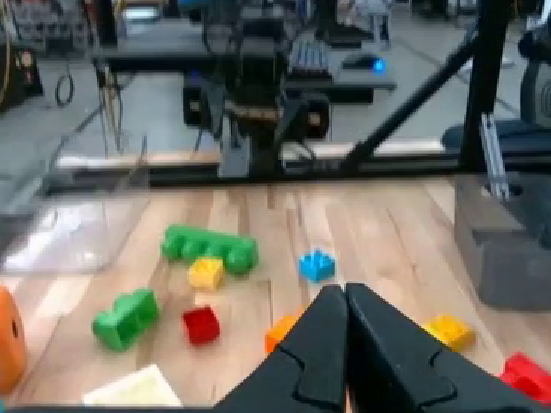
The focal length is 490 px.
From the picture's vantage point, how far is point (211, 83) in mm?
615

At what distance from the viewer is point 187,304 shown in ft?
1.799

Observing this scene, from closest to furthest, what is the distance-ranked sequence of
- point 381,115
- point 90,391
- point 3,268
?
point 90,391 → point 3,268 → point 381,115

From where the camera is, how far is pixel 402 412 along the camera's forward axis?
0.206 feet

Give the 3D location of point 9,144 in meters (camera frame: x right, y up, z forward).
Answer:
(-1.855, 0.433, 3.490)

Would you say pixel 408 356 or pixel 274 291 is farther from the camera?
pixel 274 291

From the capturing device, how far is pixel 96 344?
0.498 metres

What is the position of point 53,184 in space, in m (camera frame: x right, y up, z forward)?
(-0.365, 0.035, 0.819)

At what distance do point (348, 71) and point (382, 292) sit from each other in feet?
2.895

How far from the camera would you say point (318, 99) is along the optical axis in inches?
24.33

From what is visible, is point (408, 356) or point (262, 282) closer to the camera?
point (408, 356)

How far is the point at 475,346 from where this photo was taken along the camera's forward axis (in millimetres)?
464

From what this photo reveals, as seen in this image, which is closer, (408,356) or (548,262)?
(408,356)

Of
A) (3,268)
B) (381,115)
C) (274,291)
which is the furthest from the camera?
(381,115)

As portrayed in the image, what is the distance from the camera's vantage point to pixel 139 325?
1.665ft

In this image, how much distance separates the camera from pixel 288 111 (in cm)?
60.3

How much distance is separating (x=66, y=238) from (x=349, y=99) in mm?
810

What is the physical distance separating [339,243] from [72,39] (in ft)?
17.826

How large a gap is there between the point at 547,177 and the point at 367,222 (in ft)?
0.806

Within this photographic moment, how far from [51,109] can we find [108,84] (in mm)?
3227

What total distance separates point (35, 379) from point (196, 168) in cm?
46.7

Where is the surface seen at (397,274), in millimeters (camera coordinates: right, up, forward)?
(148, -82, 578)

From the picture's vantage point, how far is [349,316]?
0.087m
